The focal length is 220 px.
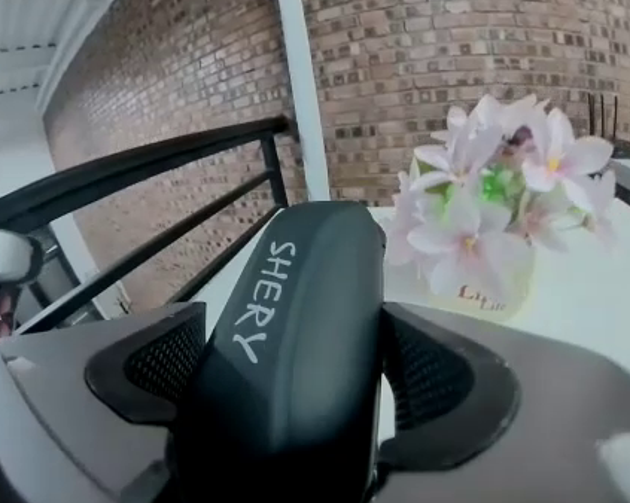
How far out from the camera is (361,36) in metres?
0.652

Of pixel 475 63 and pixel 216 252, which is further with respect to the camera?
pixel 216 252

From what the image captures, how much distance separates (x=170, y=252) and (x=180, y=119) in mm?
1373

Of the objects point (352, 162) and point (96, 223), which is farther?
point (96, 223)

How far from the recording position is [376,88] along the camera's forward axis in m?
0.773

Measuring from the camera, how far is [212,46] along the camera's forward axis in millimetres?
810

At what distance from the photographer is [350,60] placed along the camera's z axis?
72.6 centimetres

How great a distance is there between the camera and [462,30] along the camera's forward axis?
52.9 centimetres

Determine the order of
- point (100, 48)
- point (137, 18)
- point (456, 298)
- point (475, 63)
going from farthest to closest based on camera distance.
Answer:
1. point (100, 48)
2. point (137, 18)
3. point (475, 63)
4. point (456, 298)

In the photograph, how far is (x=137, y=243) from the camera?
7.351ft

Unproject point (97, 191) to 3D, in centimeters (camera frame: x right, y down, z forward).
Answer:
(-41.8, -9.4, 30.6)

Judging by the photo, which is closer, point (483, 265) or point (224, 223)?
point (483, 265)

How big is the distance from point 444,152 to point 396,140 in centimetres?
87.4

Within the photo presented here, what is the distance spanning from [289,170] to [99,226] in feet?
11.696

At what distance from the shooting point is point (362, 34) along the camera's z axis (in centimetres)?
64.8

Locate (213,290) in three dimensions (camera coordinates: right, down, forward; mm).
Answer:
(-142, 61, 306)

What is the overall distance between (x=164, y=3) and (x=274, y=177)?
1438mm

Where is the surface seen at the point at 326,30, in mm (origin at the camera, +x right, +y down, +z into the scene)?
(81, -924, 666)

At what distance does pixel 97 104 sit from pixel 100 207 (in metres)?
1.518

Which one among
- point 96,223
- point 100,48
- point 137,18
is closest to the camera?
point 137,18

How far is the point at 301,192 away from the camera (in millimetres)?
1177

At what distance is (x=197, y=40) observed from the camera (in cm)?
80.0

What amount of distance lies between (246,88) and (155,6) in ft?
3.362
